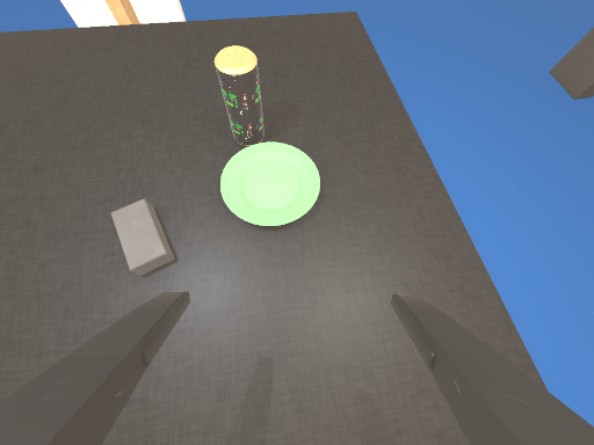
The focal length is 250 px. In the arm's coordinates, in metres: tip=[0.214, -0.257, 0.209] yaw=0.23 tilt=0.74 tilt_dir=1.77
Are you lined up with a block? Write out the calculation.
Block: at (142, 236)
Going straight down, the gripper lands at: (287, 321)
Offset right in the picture ≈ -0.188 m
Offset up in the picture ≈ 0.097 m
Picture right, in the arm's axes = (cos(yaw), sin(yaw)) = (cos(0.23), sin(0.23)) = (0.974, 0.228)
Picture up, in the arm's axes = (-sin(yaw), cos(yaw)) = (-0.228, 0.974)
Move = offset right × picture right + offset up × picture up = -0.188 × (0.974, 0.228) + 0.097 × (-0.228, 0.974) = (-0.205, 0.052) m
Goal = tip + move = (0.214, -0.257) + (-0.205, 0.052) = (0.009, -0.205) m
Distance to move = √((-0.205)² + 0.052²) = 0.211 m
Lined up (within 0.02 m)? 0.211 ≥ 0.02, so no
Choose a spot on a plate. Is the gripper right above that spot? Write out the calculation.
Plate: at (269, 183)
Going straight down, the gripper lands at: (287, 321)
Offset right in the picture ≈ -0.031 m
Offset up in the picture ≈ 0.199 m
Picture right, in the arm's axes = (cos(yaw), sin(yaw)) = (cos(0.23), sin(0.23)) = (0.974, 0.228)
Picture up, in the arm's axes = (-sin(yaw), cos(yaw)) = (-0.228, 0.974)
Move = offset right × picture right + offset up × picture up = -0.031 × (0.974, 0.228) + 0.199 × (-0.228, 0.974) = (-0.076, 0.187) m
Goal = tip + move = (0.214, -0.257) + (-0.076, 0.187) = (0.138, -0.070) m
Distance to move = √((-0.076)² + 0.187²) = 0.202 m
Lined up (within 0.02 m)? 0.202 ≥ 0.02, so no
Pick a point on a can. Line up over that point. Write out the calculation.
Can: at (241, 93)
Going straight down, the gripper lands at: (287, 321)
Offset right in the picture ≈ -0.066 m
Offset up in the picture ≈ 0.273 m
Picture right, in the arm's axes = (cos(yaw), sin(yaw)) = (cos(0.23), sin(0.23)) = (0.974, 0.228)
Picture up, in the arm's axes = (-sin(yaw), cos(yaw)) = (-0.228, 0.974)
Move = offset right × picture right + offset up × picture up = -0.066 × (0.974, 0.228) + 0.273 × (-0.228, 0.974) = (-0.127, 0.251) m
Goal = tip + move = (0.214, -0.257) + (-0.127, 0.251) = (0.087, -0.006) m
Distance to move = √((-0.127)² + 0.251²) = 0.281 m
Lined up already (within 0.02 m)? 0.281 ≥ 0.02, so no
